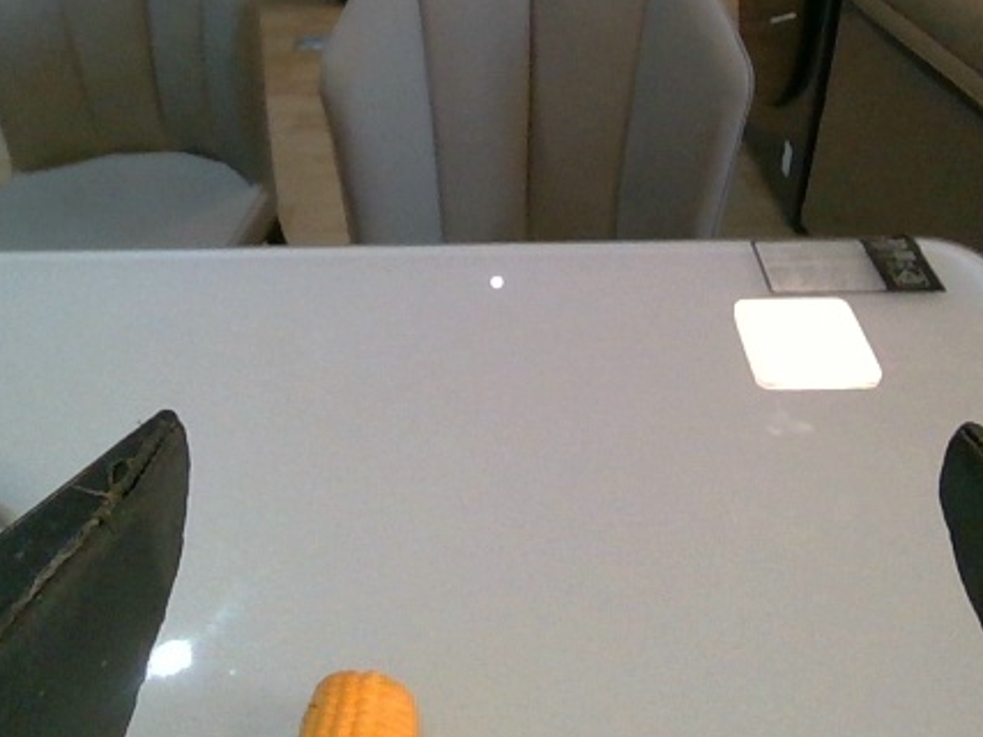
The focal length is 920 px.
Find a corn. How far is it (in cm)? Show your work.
Position in the image: (355, 731)
Edge pixels: (300, 728), (420, 728)
Size in pixels = 420 - 300 = 120 px
Real size ~ 4.9 cm
Depth = focal length * real size / size in pixels = 920 * 4.9 / 120 = 37.6 cm
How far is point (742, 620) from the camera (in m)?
0.485
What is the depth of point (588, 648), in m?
0.469
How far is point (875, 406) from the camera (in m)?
0.624
